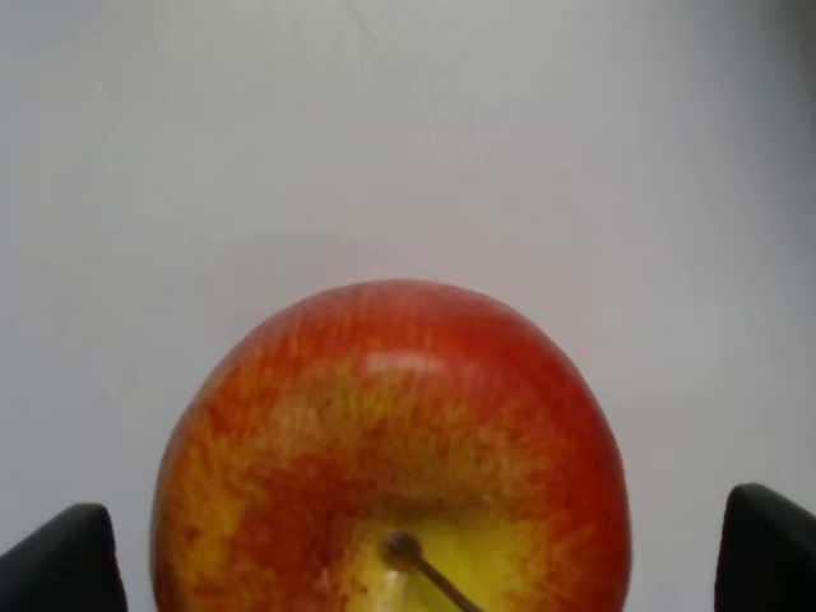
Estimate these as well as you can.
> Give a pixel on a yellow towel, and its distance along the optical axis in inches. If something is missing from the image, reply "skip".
skip
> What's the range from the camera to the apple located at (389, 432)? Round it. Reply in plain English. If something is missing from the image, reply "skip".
The range from the camera to the apple located at (389, 432) is 4 inches.
